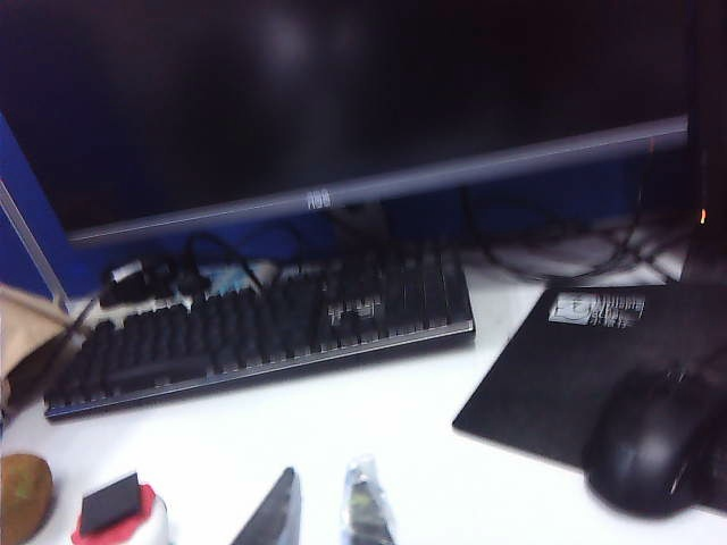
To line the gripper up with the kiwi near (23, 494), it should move 0.251 meters to the left and 0.258 meters down.
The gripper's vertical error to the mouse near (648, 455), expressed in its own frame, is 0.153 meters down.
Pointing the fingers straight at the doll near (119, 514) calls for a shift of 0.144 meters to the left and 0.206 meters down.
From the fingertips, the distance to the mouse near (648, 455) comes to 0.255 meters.
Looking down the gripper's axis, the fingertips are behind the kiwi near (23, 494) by 0.171 meters.
